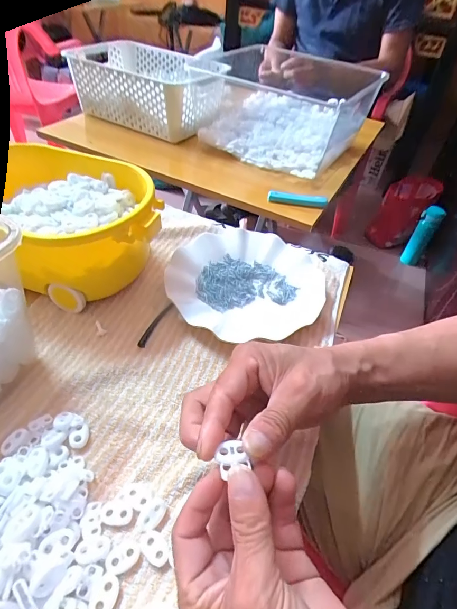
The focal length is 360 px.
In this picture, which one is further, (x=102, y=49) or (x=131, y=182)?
(x=102, y=49)

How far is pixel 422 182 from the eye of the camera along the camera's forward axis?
4.515 ft

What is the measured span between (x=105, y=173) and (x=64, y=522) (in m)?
0.357

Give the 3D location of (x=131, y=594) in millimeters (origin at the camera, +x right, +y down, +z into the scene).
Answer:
(-63, 187, 229)

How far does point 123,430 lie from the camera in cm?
30.2

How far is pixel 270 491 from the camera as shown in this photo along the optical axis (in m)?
0.219

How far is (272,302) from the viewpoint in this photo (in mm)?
419

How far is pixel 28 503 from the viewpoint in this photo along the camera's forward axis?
244mm

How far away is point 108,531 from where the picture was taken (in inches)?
9.87

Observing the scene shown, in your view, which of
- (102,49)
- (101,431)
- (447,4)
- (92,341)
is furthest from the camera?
(447,4)

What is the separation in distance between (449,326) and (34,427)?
37.3 cm

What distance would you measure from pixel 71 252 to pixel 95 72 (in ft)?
1.832

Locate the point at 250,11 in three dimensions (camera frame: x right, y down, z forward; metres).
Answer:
(0.089, -1.169, 1.426)

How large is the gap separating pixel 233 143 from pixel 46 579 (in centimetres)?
69.7

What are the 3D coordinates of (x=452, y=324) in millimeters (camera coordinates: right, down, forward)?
(207, 19, 327)

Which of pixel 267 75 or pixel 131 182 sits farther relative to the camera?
pixel 267 75

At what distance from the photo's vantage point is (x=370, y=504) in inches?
14.44

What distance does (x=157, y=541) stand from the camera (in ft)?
0.809

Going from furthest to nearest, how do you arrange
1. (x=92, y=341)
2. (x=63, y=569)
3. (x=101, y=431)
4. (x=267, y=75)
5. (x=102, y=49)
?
1. (x=267, y=75)
2. (x=102, y=49)
3. (x=92, y=341)
4. (x=101, y=431)
5. (x=63, y=569)

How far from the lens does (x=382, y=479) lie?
1.223 feet

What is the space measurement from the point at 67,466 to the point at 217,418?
13.8 cm

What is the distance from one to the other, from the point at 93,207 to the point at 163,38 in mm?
1910

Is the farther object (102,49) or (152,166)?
(102,49)
